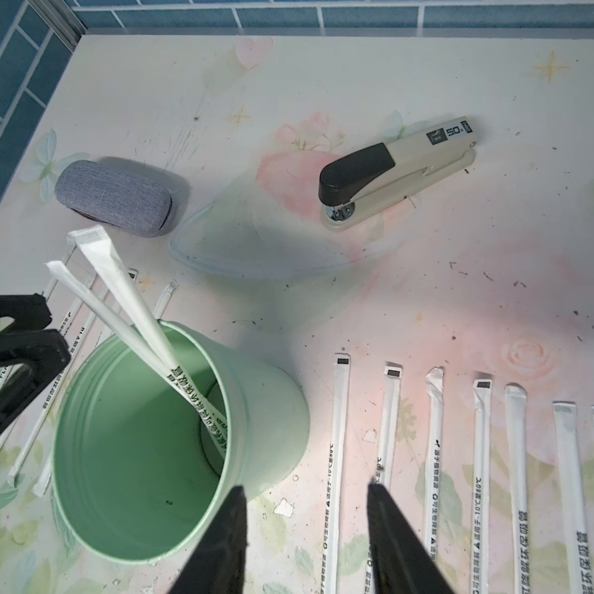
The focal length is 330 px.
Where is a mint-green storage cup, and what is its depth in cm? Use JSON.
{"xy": [140, 487], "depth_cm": 21.2}
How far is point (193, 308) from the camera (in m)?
0.359
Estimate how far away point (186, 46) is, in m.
0.470
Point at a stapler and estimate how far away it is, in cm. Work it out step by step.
Position in the image: (380, 174)
Opposite edges: (322, 203), (472, 129)
Size in the image = sqrt((472 - 322)^2 + (203 - 129)^2) = 167 px
Physical size ≈ 14.7 cm
Depth = focal length * physical size / size in the image = 330 * 14.7 / 167 = 29.0 cm
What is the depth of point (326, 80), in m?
0.395
